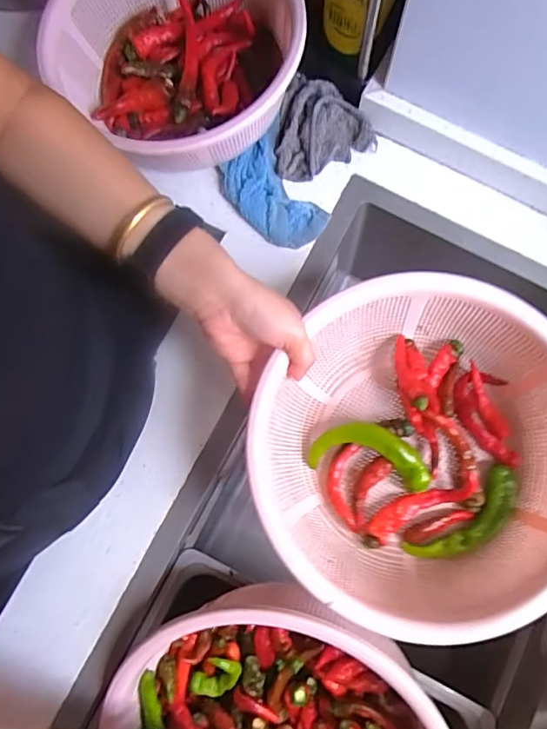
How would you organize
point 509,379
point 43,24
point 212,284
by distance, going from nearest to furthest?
point 212,284
point 509,379
point 43,24

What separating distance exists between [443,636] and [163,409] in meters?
0.309

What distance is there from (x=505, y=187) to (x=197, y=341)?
36.1 cm

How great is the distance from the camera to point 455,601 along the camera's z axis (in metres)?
0.400

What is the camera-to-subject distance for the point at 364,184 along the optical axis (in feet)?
1.786

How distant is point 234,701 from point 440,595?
246 mm

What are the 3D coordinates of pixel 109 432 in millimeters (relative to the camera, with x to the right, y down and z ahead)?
(-132, 55, 422)

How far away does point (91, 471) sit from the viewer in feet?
1.376

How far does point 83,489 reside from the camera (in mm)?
423

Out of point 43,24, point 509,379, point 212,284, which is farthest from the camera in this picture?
point 43,24

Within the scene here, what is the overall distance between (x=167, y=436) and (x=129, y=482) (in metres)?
0.056

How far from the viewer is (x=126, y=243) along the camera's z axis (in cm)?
38.3

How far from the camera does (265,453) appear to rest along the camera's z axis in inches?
16.12

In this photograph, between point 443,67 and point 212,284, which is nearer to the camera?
point 212,284

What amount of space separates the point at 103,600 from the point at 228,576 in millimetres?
120

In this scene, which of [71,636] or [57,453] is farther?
[71,636]

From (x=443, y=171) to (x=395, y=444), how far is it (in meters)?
0.311

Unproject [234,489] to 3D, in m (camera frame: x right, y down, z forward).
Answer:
(-0.051, 0.167, 0.690)

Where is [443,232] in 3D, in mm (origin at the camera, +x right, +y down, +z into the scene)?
(185, -143, 539)

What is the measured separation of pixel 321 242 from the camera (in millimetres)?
533

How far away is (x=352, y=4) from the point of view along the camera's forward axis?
47.7 cm

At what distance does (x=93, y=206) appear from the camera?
374 mm

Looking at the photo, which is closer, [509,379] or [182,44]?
[509,379]
